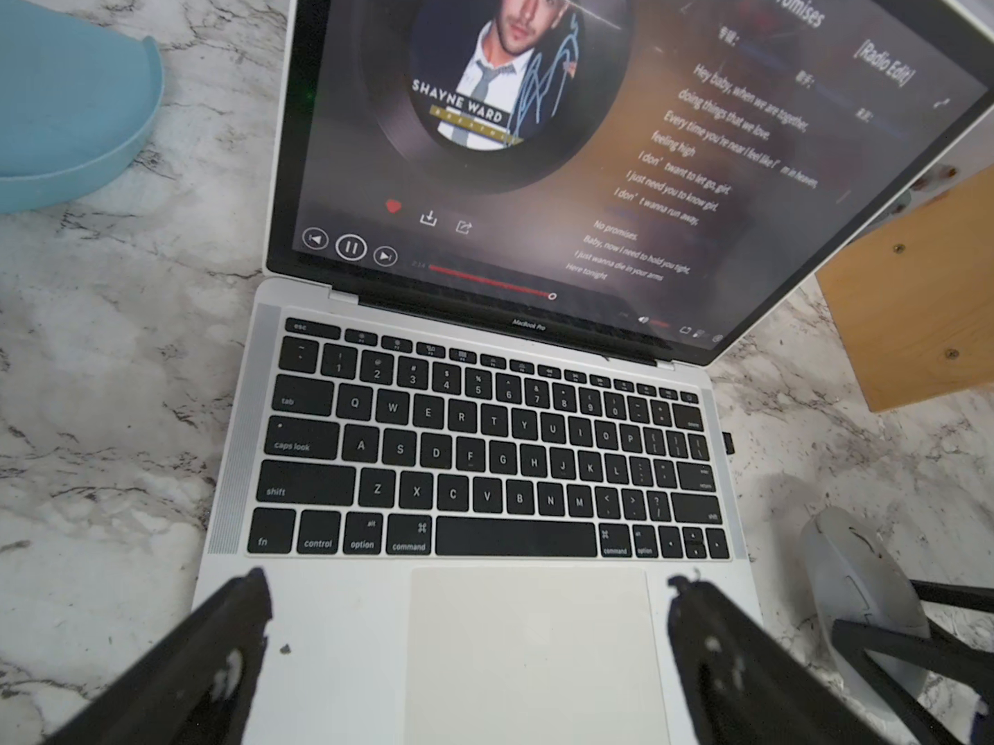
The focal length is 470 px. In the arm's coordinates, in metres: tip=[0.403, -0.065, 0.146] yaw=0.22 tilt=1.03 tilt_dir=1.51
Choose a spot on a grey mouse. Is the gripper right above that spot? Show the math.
Grey mouse: at (861, 584)
Spot straight below the gripper: (344, 604)
Gap right in the image ~ 0.277 m
Gap up in the image ~ 0.009 m
Image right, in the arm's axes = (cos(yaw), sin(yaw)) = (cos(0.22), sin(0.22)) = (0.976, 0.218)
Image up, in the arm's axes = (-sin(yaw), cos(yaw)) = (-0.218, 0.976)
Move = gap right * image right + gap up * image up = 0.277 * (0.976, 0.218) + 0.009 * (-0.218, 0.976) = (0.268, 0.069) m
New position = tip + move = (0.403, -0.065) + (0.268, 0.069) = (0.671, 0.004) m
Distance to move = sqrt(0.268**2 + 0.069**2) = 0.277 m
Lined up (within 0.02 m)? 0.277 >= 0.02, so no
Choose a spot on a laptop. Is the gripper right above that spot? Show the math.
Laptop: at (602, 116)
Spot straight below the gripper: (344, 604)
Gap right in the image ~ 0.063 m
Gap up in the image ~ 0.170 m
Image right, in the arm's axes = (cos(yaw), sin(yaw)) = (cos(0.22), sin(0.22)) = (0.976, 0.218)
Image up, in the arm's axes = (-sin(yaw), cos(yaw)) = (-0.218, 0.976)
Move = gap right * image right + gap up * image up = 0.063 * (0.976, 0.218) + 0.170 * (-0.218, 0.976) = (0.024, 0.180) m
New position = tip + move = (0.403, -0.065) + (0.024, 0.180) = (0.427, 0.115) m
Distance to move = sqrt(0.024**2 + 0.180**2) = 0.182 m
Lined up (within 0.02 m)? 0.182 >= 0.02, so no
